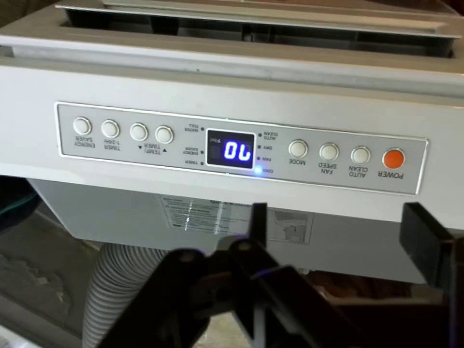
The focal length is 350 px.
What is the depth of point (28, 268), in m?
1.23
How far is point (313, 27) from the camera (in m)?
0.33
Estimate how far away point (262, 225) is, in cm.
14.1
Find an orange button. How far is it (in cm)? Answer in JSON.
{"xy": [393, 160], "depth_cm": 28.9}
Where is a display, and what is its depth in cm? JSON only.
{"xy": [230, 146], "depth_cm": 30.1}
